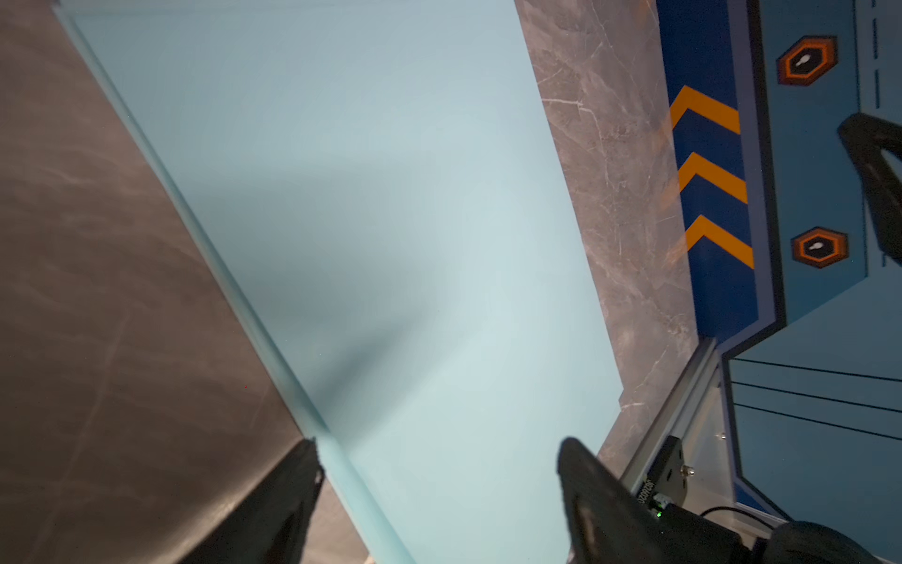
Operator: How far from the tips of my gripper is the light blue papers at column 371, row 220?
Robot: 90 millimetres
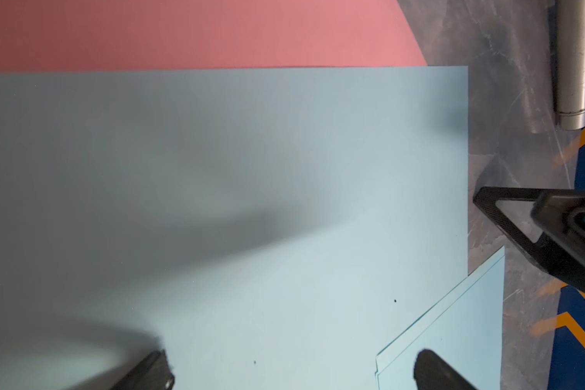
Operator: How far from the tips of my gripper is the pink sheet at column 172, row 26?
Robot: 118 millimetres
